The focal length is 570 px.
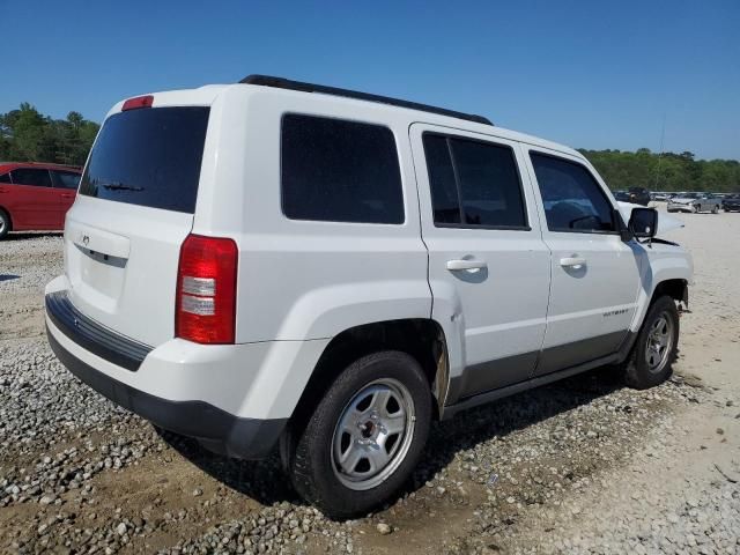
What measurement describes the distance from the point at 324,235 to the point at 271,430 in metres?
0.88

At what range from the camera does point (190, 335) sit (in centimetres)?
227

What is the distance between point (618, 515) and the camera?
3014mm

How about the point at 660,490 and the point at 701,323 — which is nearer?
the point at 660,490

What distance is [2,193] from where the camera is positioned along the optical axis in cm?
1224

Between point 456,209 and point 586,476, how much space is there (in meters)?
1.80

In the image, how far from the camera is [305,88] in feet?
9.04

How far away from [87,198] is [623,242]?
366 centimetres

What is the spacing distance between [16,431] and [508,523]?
2.90 m

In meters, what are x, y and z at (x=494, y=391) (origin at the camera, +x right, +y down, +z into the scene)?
(0.77, 0.70, 3.49)

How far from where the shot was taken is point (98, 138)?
3.28 metres

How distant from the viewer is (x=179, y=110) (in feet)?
8.52

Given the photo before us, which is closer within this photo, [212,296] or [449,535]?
[212,296]

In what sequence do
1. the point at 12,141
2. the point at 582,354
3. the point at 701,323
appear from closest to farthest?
the point at 582,354, the point at 701,323, the point at 12,141

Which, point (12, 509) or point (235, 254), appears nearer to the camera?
point (235, 254)

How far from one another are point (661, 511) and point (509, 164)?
2145 millimetres

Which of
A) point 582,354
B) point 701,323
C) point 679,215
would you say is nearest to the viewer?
point 582,354

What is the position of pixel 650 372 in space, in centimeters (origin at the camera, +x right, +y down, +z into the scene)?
(242, 82, 489)

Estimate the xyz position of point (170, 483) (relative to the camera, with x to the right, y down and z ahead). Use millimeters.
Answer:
(-1057, 1094, 3004)

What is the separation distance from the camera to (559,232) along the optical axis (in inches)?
147

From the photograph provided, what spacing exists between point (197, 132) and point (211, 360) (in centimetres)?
99

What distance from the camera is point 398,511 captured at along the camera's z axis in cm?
297

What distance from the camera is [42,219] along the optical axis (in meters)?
12.8
